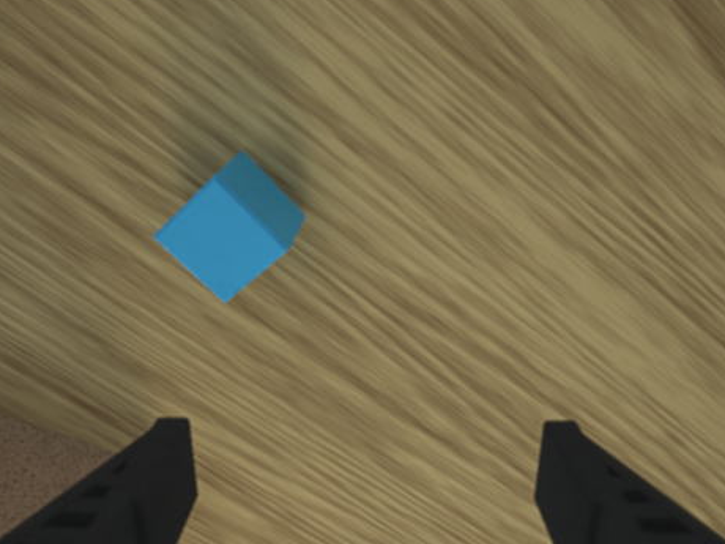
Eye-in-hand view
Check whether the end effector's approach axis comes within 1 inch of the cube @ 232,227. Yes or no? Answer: no
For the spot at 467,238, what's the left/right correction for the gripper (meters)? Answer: Best guess: 0.039 meters to the right.
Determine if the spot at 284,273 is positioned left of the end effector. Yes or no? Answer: yes
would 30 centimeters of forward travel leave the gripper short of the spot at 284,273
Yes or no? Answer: no
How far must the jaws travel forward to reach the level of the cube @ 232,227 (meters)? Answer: 0.089 meters in the pointing direction.
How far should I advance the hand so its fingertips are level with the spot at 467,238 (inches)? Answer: 4.6 inches or so.
